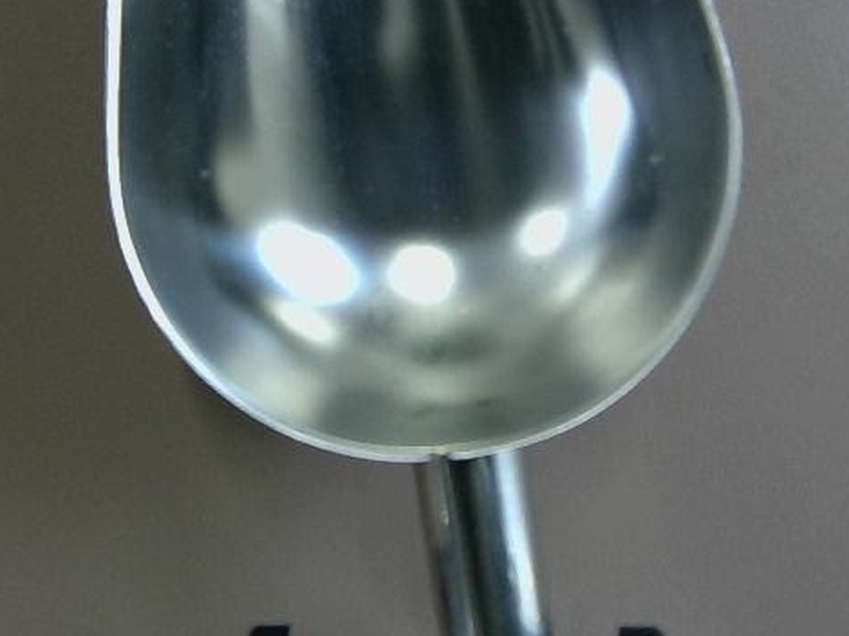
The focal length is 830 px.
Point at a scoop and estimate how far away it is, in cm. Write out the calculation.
Pixel: (425, 125)
Opposite edges: (114, 207), (732, 207)
Size in the image = 732 - 114 = 618 px
Real size ≈ 11.1 cm
Depth = focal length * real size / size in the image = 830 * 11.1 / 618 = 14.9 cm
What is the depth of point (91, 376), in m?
0.176
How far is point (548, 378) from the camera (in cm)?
14.8
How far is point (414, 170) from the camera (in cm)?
15.3
